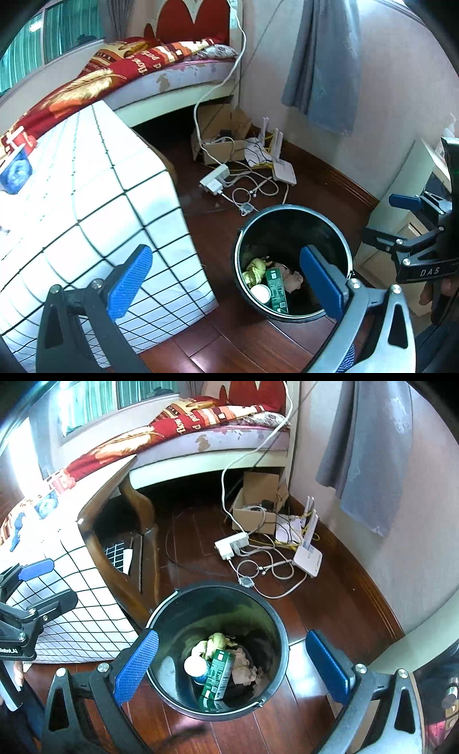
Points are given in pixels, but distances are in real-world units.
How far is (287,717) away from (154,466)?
999 millimetres

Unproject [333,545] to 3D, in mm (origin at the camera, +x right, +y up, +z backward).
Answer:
(459, 151, -691)

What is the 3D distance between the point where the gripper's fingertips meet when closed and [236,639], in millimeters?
365

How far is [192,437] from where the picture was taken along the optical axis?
53.4cm

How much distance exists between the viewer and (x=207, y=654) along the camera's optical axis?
424 mm

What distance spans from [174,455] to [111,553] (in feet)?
1.626

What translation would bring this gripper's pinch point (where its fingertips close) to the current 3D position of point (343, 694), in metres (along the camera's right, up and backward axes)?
(0.050, -0.016, 0.075)

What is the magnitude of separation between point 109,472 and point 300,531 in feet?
2.574

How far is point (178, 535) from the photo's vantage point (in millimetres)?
814

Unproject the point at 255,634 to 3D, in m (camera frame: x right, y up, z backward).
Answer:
(0.055, -0.129, -0.391)

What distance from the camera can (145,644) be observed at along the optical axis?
0.088m

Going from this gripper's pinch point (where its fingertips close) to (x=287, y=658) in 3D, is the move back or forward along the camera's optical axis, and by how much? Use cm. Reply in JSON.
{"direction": "forward", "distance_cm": 10.8}

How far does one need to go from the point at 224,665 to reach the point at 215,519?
2.352ft

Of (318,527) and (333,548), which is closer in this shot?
(333,548)

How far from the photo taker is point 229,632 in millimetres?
466

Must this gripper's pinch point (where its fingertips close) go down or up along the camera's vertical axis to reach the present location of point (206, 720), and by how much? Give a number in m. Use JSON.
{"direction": "down", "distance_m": 0.156}

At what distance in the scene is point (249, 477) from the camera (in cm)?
82.4

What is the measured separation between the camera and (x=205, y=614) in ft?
1.309

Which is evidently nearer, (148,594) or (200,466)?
(148,594)

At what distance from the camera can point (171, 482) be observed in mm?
946

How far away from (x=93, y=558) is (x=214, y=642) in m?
0.349

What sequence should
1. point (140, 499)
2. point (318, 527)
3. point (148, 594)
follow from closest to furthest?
point (148, 594)
point (140, 499)
point (318, 527)

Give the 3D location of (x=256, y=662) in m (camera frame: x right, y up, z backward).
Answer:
(0.065, -0.221, -0.425)

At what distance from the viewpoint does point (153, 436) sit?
0.465 m

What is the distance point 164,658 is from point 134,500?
0.585 m

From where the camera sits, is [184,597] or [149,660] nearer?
[149,660]

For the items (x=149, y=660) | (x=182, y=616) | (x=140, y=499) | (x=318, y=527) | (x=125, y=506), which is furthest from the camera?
(x=318, y=527)
